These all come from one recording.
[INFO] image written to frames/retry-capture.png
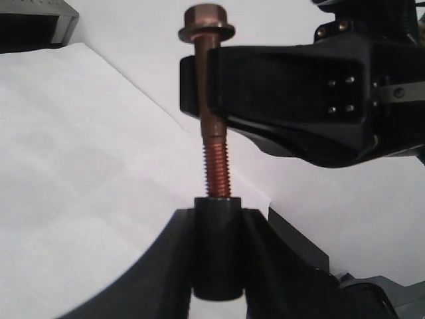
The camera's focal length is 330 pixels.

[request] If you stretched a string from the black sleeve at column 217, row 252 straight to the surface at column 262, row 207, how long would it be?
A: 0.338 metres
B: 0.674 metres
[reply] B
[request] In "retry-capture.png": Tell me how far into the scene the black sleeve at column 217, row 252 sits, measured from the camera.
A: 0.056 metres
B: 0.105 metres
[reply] B
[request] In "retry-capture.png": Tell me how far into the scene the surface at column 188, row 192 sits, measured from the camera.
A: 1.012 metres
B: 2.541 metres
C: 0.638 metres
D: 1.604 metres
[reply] C
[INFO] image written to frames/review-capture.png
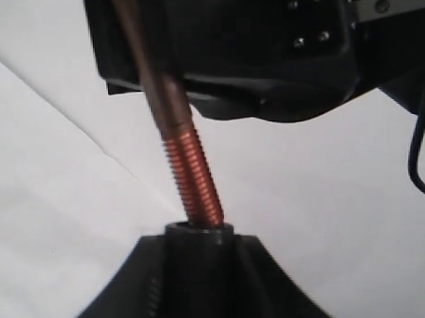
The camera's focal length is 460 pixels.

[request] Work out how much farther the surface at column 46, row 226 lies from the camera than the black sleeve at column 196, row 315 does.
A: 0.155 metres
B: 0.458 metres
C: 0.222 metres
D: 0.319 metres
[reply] B
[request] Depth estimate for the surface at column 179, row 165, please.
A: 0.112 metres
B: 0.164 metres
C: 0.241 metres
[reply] A
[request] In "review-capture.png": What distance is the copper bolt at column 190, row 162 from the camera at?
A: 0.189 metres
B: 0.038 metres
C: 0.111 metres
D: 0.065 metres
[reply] C
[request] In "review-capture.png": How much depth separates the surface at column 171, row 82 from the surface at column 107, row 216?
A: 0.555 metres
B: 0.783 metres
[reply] A
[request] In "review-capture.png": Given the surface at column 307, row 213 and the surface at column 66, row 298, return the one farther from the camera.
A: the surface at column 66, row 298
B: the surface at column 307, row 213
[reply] B
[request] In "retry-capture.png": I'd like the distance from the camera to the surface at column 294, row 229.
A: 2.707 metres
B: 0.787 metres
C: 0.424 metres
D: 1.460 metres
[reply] B
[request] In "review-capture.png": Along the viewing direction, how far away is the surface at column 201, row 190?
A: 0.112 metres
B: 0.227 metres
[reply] A
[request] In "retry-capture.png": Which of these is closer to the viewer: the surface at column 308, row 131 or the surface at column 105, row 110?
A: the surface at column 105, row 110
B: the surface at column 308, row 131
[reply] B
